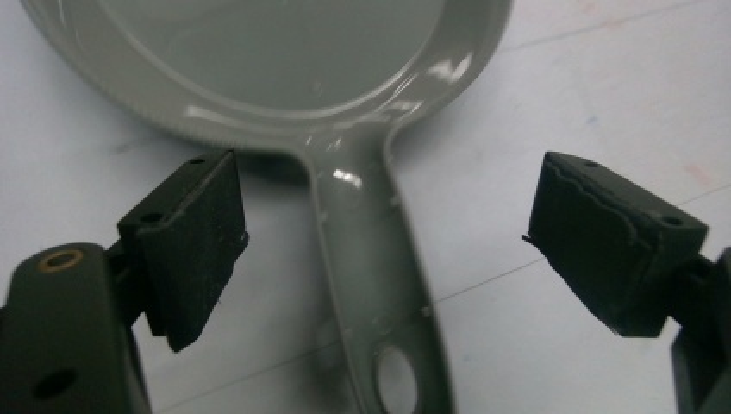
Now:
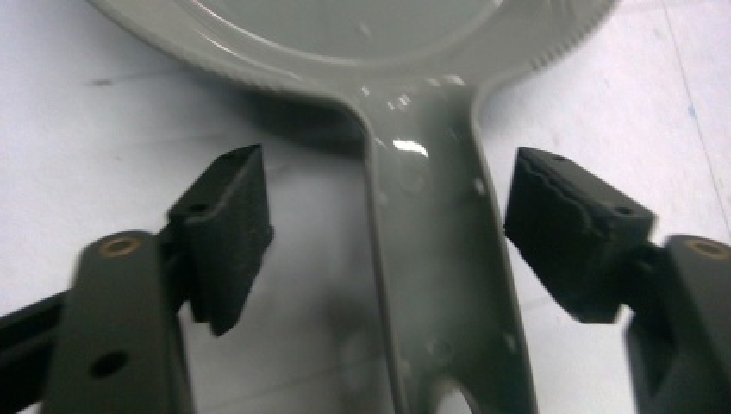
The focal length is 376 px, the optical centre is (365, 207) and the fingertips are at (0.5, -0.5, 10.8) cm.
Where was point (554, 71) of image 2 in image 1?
[472, 100]
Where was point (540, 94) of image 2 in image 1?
[462, 119]
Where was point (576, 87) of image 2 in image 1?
[492, 110]
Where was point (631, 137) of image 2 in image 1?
[542, 145]
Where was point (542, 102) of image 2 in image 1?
[464, 126]
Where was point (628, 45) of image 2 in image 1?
[531, 72]
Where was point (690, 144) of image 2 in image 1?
[594, 146]
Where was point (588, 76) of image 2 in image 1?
[501, 100]
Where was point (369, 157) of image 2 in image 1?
[311, 189]
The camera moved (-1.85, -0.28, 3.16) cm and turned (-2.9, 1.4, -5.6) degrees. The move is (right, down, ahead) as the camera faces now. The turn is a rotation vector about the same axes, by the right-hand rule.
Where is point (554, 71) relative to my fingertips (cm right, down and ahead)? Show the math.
Match in image 1: (472, 100)
Lens distortion: small
Without the rotation = (472, 100) rotated by (2.9, -1.4, 5.6) degrees = (475, 91)
Parallax in x = 475 - 554 = -79 px
Pixels from centre = 475 - 365 = 110 px
Depth = (focal length * move right - pixels from centre * move ahead) / parallax = (376 * (-1.85) - 110 * 3.16) / (-79) = (-695.6 - 347.6) / (-79) = -1043.2 / (-79) = 13.2 cm
Right of the camera = (x - centre x) * depth / focal length = (554 - 365) * 13.2 / 376 = 6.6 cm
Down from the camera = (y - centre y) * depth / focal length = (71 - 207) * 13.2 / 376 = -4.8 cm
From the fingertips = (right, down, depth) - fingertips = (6.6, -4.8, 13.2) - (0.5, -0.5, 10.8) = (6.1, -4.3, 2.4) cm
Between the fingers? no
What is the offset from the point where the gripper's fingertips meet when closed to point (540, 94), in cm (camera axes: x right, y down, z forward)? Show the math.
Match in image 1: (462, 119)
Lens distortion: small
Without the rotation = (462, 119) rotated by (2.9, -1.4, 5.6) degrees = (463, 109)
Parallax in x = 463 - 540 = -77 px
Pixels from centre = 463 - 365 = 98 px
Depth = (focal length * move right - pixels from centre * move ahead) / parallax = (376 * (-1.85) - 98 * 3.16) / (-77) = (-695.6 - 309.68) / (-77) = -1005.28 / (-77) = 13.1 cm
Right of the camera = (x - centre x) * depth / focal length = (540 - 365) * 13.1 / 376 = 6.1 cm
Down from the camera = (y - centre y) * depth / focal length = (94 - 207) * 13.1 / 376 = -3.9 cm
From the fingertips = (right, down, depth) - fingertips = (6.1, -3.9, 13.1) - (0.5, -0.5, 10.8) = (5.6, -3.4, 2.3) cm
Between the fingers? no
